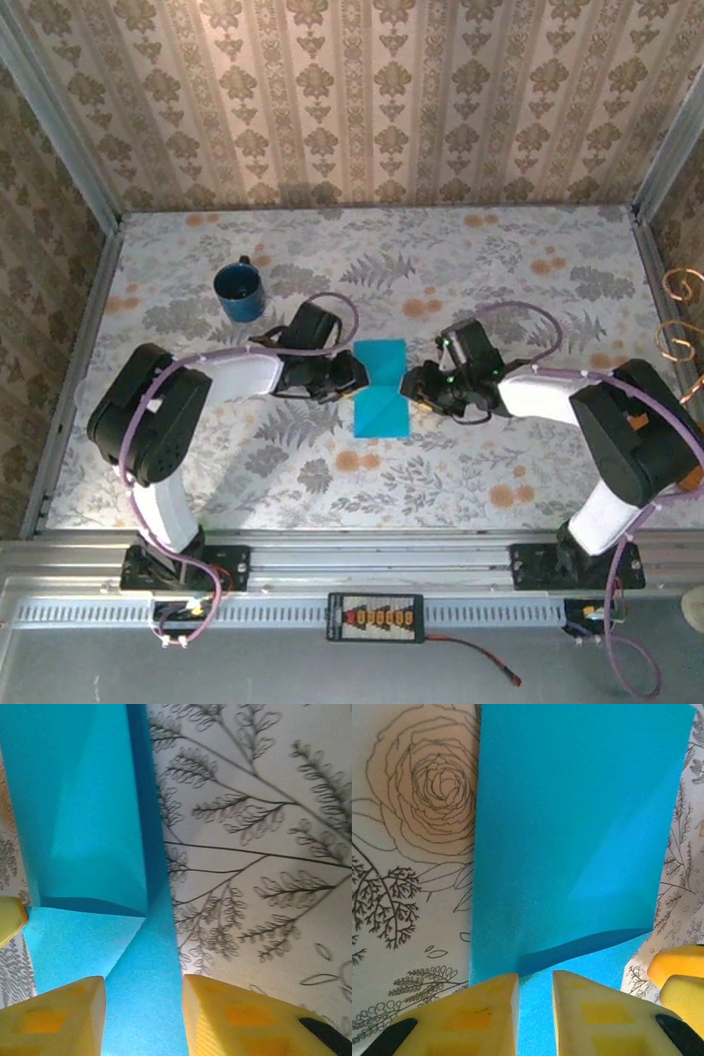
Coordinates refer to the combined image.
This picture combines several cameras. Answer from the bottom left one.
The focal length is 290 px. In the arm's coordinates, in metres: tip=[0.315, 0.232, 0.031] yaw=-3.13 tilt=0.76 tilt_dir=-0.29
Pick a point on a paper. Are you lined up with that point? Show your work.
Paper: pixel (87, 828)
Where the gripper would land, going straight down: (177, 966)
Gap right in the picture ≈ -0.043 m
Gap up in the picture ≈ 0.050 m
Picture right, in the arm's axes = (cos(yaw), sin(yaw)) = (cos(-3.13), sin(-3.13)) = (-1.000, -0.012)
Picture up, in the arm's axes = (-sin(yaw), cos(yaw)) = (0.012, -1.000)
Move = gap right × picture right + gap up × picture up = -0.043 × (-1.000, -0.012) + 0.050 × (0.012, -1.000) = (0.044, -0.049) m
Goal = tip + move = (0.315, 0.232) + (0.044, -0.049) = (0.359, 0.183) m
Length of the move = √(0.044² + (-0.049)²) = 0.066 m
Lined up (within 0.02 m)? 0.066 ≥ 0.02, so no
